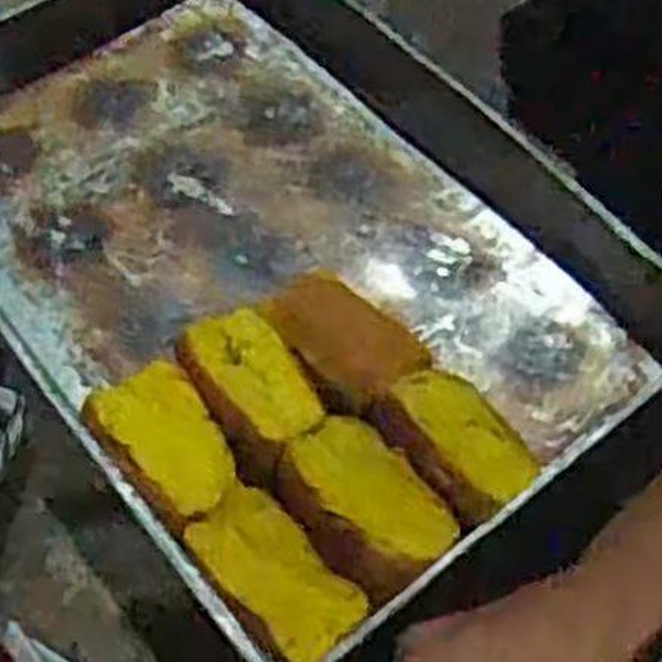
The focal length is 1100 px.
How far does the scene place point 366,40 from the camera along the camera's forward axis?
935 millimetres

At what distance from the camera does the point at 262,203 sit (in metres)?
0.893

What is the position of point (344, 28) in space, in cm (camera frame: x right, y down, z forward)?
(1.2, -25.9, 93.4)

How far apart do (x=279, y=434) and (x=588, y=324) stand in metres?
0.249

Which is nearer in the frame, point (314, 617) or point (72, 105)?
point (314, 617)

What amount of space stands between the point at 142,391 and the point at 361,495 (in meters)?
0.169

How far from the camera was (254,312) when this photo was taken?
31.29 inches

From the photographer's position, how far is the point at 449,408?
0.770 m

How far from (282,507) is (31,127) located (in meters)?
0.416

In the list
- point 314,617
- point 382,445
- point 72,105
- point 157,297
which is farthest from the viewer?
point 72,105

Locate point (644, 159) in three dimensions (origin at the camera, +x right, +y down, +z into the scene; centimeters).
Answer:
(20.8, -11.4, 73.1)

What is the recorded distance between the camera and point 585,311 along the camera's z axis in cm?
83.0

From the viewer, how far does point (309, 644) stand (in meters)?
0.668

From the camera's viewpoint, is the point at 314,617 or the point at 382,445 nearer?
the point at 314,617

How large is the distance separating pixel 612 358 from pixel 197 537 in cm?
32.4

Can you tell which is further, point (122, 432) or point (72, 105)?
point (72, 105)

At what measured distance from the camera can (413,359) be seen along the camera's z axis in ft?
2.584

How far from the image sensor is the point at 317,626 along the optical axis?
2.217ft

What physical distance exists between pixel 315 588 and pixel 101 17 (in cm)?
59.3

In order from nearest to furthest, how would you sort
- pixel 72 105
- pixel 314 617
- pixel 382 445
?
1. pixel 314 617
2. pixel 382 445
3. pixel 72 105

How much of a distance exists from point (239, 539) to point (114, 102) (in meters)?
0.419

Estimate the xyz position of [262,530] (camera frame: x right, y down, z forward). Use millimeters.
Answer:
(-44, 127, 713)

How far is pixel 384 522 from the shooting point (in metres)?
0.718
